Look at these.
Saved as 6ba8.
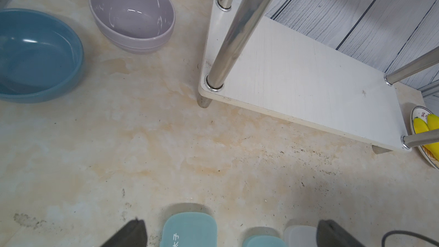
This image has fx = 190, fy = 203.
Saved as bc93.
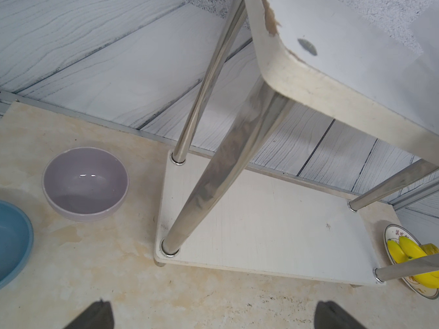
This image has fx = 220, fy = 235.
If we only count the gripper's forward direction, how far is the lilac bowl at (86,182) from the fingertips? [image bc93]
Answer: About 26.1 centimetres.
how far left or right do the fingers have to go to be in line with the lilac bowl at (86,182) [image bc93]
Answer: Left by 20.1 centimetres.
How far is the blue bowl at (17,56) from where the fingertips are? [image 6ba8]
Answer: About 33.4 centimetres.
